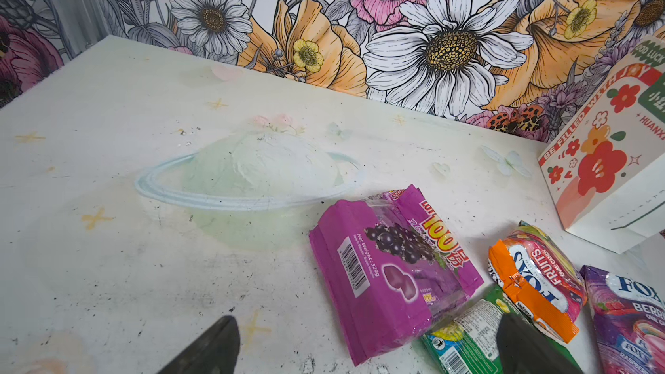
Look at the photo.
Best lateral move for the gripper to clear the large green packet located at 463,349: left.
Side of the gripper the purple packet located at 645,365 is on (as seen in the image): right
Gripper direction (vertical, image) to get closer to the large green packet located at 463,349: down.
